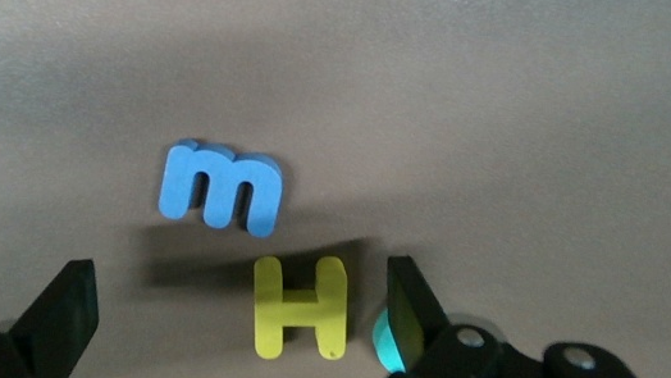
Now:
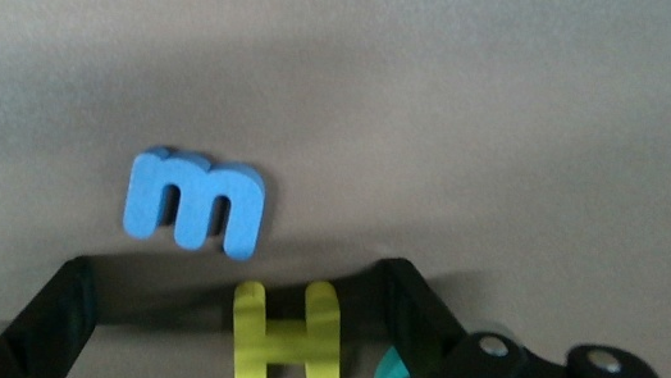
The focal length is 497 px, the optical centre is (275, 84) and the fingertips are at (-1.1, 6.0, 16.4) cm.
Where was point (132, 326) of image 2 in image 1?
[165, 292]
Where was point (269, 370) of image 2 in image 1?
[285, 332]
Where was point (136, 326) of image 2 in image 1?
[169, 292]
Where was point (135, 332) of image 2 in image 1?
[168, 297]
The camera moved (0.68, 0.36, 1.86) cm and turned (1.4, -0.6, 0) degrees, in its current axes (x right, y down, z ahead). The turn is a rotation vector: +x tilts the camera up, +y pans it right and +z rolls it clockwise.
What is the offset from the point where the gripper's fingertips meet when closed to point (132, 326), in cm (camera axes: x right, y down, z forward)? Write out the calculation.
In image 1: (165, 292)
Lens distortion: small
Without the rotation = (165, 292) rotated by (-1.4, 0.6, 0) degrees = (169, 306)
Shift in x = 169 - 132 = 37 px
Pixels from centre = 169 - 275 = -106 px
Depth = (focal length · move right - pixels from centre · move ahead) / shift = (497 · 0.68 - (-106) · 1.86) / 37 = (337.96 - (-197.16)) / 37 = 535.12 / 37 = 14.5 cm
Right of the camera = (x - centre x) · depth / focal length = (132 - 275) · 14.5 / 497 = -4.2 cm
Down from the camera = (y - centre y) · depth / focal length = (326 - 84) · 14.5 / 497 = 7.1 cm
From the fingertips = (right, down, depth) - fingertips = (-4.2, 7.1, 14.5) - (-1.1, 6.0, 16.4) = (-3.1, 1.1, -1.9) cm
Between the fingers? maybe
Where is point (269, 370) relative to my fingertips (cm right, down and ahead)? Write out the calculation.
In image 1: (285, 332)
Lens distortion: small
Without the rotation = (285, 332) rotated by (-1.4, 0.6, 0) degrees = (290, 347)
Shift in y = 347 - 370 = -23 px
Pixels from centre = 347 - 84 = 263 px
Depth = (focal length · move down - pixels from centre · move ahead) / shift = (497 · 0.36 - 263 · 1.86) / (-23) = (178.92 - 489.18) / (-23) = -310.26 / (-23) = 13.5 cm
Right of the camera = (x - centre x) · depth / focal length = (269 - 275) · 13.5 / 497 = -0.2 cm
Down from the camera = (y - centre y) · depth / focal length = (370 - 84) · 13.5 / 497 = 7.8 cm
From the fingertips = (right, down, depth) - fingertips = (-0.2, 7.8, 13.5) - (-1.1, 6.0, 16.4) = (0.9, 1.8, -2.9) cm
Between the fingers? maybe
